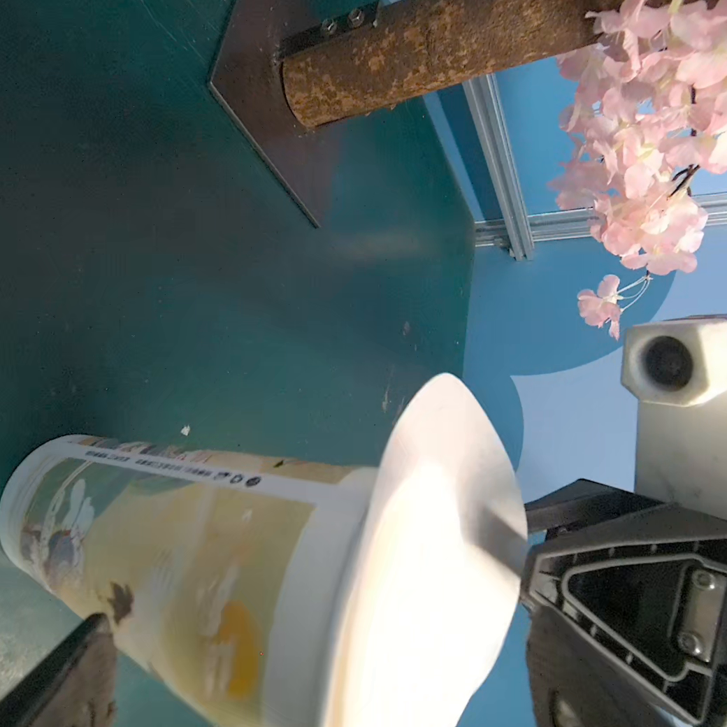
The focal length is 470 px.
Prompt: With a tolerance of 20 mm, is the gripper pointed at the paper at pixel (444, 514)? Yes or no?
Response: No

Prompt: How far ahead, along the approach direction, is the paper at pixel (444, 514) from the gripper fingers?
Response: 34 mm

